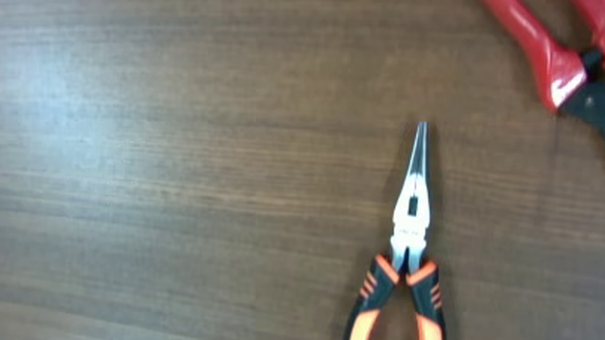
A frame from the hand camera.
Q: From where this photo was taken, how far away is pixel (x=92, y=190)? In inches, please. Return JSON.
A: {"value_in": 12.0}
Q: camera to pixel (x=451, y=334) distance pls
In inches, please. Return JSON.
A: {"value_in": 10.7}
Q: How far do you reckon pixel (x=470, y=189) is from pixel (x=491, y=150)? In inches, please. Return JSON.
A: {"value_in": 0.9}
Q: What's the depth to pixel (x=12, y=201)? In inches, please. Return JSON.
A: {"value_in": 12.3}
